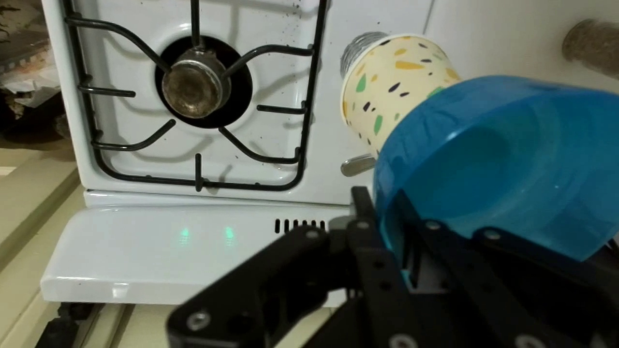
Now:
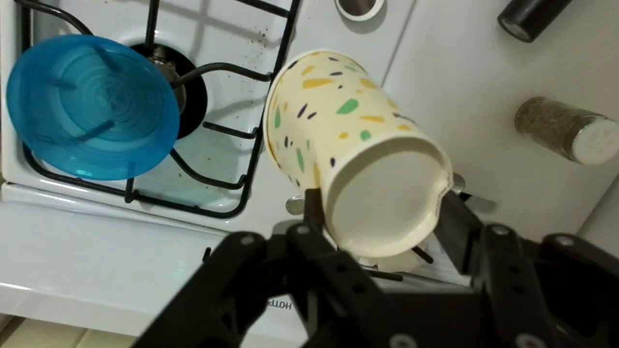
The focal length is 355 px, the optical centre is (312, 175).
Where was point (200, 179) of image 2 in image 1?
[260, 159]
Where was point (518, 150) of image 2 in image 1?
[567, 78]
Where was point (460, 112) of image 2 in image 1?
[505, 50]
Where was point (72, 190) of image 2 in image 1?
[145, 187]
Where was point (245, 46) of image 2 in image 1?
[281, 21]
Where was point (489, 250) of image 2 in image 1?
on the gripper
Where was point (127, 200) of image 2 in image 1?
[198, 189]
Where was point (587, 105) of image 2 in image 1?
out of view
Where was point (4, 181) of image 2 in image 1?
[84, 189]
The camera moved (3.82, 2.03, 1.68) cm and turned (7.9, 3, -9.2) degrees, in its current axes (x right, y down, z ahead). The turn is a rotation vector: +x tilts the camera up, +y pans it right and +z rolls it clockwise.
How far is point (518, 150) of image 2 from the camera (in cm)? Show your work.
Match in image 1: (567, 78)
Lens distortion: small
Without the rotation = (567, 78) rotated by (-7.9, -3, 9.2) degrees = (543, 169)
Parallax in x = 543 - 518 = 25 px
Pixels from centre = 543 - 312 = 231 px
Depth = (focal length * move right - pixels from centre * move ahead) / parallax = (355 * 3.82 - 231 * 1.68) / 25 = (1356.1 - 388.08) / 25 = 968.02 / 25 = 38.7 cm
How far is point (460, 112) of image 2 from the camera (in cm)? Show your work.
Match in image 1: (505, 50)
Lens distortion: small
Without the rotation = (505, 50) rotated by (-7.9, -3, 9.2) degrees = (489, 134)
Parallax in x = 489 - 460 = 29 px
Pixels from centre = 489 - 312 = 177 px
Depth = (focal length * move right - pixels from centre * move ahead) / parallax = (355 * 3.82 - 177 * 1.68) / 29 = (1356.1 - 297.36) / 29 = 1058.74 / 29 = 36.5 cm
